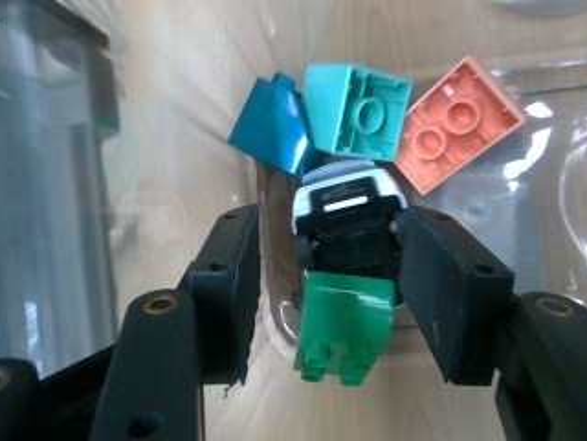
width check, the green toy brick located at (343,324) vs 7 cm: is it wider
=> No.
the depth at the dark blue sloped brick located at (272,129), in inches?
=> Approximately 6.0 in.
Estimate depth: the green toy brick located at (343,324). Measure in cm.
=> Approximately 13.9 cm.
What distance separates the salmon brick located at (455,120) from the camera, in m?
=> Approximately 0.159 m.
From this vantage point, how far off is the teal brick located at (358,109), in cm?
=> Approximately 14.8 cm.
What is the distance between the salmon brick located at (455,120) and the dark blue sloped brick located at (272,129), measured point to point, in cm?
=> Approximately 7.4 cm.
